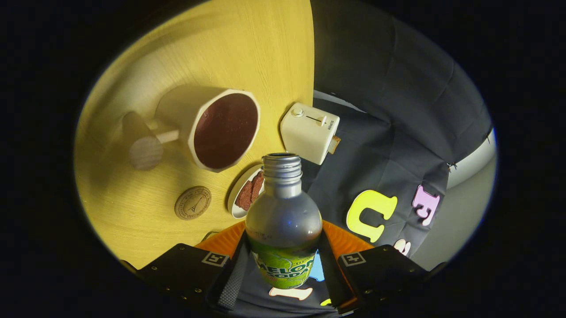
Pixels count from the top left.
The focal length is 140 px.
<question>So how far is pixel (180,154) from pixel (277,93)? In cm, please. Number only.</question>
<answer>27.6</answer>
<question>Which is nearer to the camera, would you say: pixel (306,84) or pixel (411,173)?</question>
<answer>pixel (306,84)</answer>
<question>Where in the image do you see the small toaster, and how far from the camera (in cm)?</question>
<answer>(309,132), 39.6 cm</answer>
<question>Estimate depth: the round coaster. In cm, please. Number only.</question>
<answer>23.9</answer>
